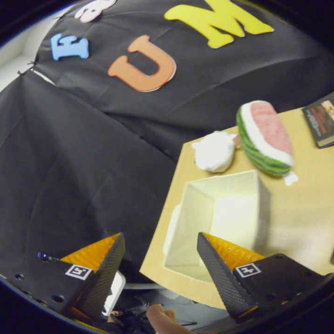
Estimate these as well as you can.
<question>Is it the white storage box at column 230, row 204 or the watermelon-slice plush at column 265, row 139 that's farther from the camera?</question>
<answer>The white storage box</answer>
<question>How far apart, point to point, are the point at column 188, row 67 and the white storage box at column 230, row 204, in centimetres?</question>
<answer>Approximately 63.7 centimetres</answer>
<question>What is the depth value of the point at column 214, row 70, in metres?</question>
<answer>Approximately 0.475 metres</answer>
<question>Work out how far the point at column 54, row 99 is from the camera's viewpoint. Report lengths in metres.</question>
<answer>Approximately 0.636 metres</answer>
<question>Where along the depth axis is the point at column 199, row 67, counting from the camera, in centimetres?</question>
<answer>Approximately 48.8 centimetres</answer>
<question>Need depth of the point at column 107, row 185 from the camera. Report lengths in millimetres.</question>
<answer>Approximately 888 millimetres</answer>
